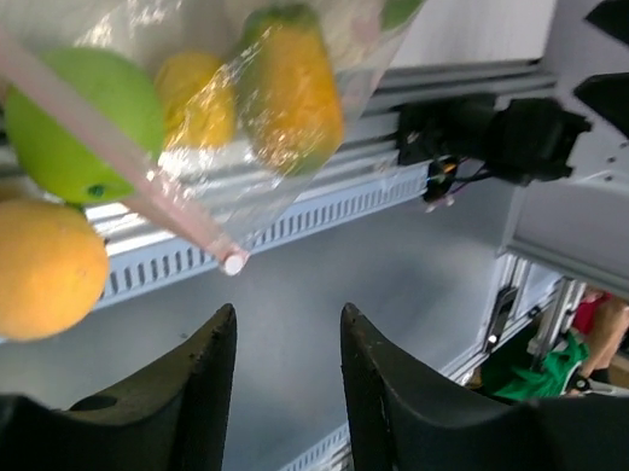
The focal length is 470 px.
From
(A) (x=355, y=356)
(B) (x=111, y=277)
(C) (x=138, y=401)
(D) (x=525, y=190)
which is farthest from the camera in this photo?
(D) (x=525, y=190)

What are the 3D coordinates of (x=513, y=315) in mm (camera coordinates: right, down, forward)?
(451, 181, 1086)

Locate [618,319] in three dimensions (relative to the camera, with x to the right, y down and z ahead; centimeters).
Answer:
(94.4, 26.1, 149.8)

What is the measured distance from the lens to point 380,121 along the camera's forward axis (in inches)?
19.86

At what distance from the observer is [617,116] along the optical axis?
229 millimetres

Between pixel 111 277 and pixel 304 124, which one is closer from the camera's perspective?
pixel 304 124

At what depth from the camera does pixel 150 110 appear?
0.759ft

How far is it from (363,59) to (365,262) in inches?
12.17

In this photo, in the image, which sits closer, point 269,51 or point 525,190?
point 269,51

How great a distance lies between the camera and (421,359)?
804 millimetres

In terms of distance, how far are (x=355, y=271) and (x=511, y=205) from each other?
0.41m

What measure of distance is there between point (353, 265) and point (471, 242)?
299 mm

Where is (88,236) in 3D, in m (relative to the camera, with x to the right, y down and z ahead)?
(-0.121, 0.000, 0.247)

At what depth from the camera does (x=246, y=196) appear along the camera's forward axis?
0.978ft

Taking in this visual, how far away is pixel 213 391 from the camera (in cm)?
9.9

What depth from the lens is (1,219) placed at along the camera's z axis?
22.6cm

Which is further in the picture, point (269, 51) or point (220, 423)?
point (269, 51)

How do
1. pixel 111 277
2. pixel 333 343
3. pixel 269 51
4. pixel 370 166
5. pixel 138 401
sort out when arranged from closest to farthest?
1. pixel 138 401
2. pixel 269 51
3. pixel 111 277
4. pixel 370 166
5. pixel 333 343

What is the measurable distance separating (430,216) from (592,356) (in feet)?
4.10

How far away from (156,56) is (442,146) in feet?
1.19

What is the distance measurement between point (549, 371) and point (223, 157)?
1.35 m

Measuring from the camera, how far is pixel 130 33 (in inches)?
11.65

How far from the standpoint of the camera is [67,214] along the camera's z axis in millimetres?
241
